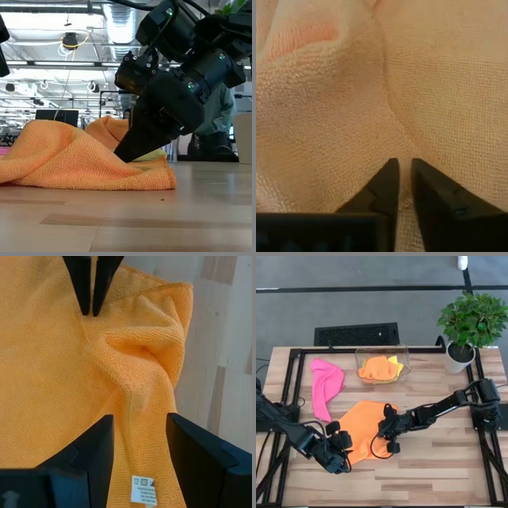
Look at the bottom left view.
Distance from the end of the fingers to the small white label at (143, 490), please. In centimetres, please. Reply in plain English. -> Right now, the small white label at (143, 490) is 11.2 centimetres from the gripper tips.
